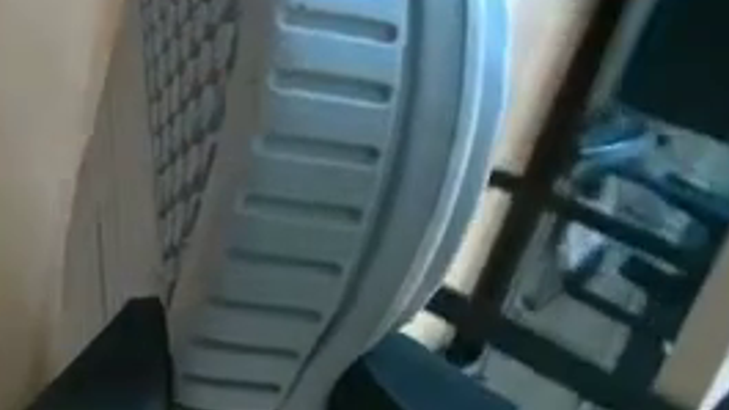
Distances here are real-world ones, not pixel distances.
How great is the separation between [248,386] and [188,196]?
0.066 ft

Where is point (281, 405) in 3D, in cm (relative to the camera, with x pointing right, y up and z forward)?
(-0.8, -2.0, 9.0)

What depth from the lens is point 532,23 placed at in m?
0.44

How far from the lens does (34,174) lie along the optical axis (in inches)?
8.74

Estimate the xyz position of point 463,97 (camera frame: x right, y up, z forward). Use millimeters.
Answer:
(8, 9, 80)

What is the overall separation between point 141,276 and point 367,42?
49 mm

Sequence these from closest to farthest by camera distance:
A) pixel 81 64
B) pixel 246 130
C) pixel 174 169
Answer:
pixel 246 130, pixel 174 169, pixel 81 64

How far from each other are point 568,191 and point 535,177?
1.9 centimetres

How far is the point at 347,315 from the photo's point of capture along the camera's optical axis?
0.280 ft

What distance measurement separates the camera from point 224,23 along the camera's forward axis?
8.6 centimetres

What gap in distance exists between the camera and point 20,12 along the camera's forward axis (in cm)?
19.7

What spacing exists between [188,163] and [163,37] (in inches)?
0.92

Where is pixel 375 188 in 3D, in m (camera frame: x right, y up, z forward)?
(0.001, 0.001, 0.080)

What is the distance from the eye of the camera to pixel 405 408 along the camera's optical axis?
80mm

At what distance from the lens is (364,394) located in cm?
8.8

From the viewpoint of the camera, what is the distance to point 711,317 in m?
0.25

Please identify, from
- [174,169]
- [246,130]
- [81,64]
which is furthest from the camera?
[81,64]

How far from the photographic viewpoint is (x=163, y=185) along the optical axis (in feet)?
0.34

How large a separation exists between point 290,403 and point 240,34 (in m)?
0.04

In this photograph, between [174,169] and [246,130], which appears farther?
[174,169]
